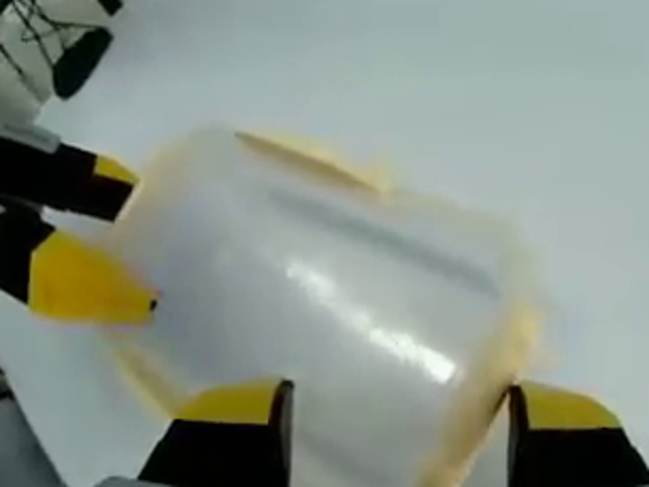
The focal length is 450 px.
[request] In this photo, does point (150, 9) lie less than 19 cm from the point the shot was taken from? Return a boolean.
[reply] false
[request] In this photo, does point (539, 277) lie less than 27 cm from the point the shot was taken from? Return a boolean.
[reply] true
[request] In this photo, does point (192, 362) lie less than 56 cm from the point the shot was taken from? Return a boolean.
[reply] true
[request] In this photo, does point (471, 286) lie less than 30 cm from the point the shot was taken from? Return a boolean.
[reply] true
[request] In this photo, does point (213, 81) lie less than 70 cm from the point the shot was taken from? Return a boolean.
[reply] true
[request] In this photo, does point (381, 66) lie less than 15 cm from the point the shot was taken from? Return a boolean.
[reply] false
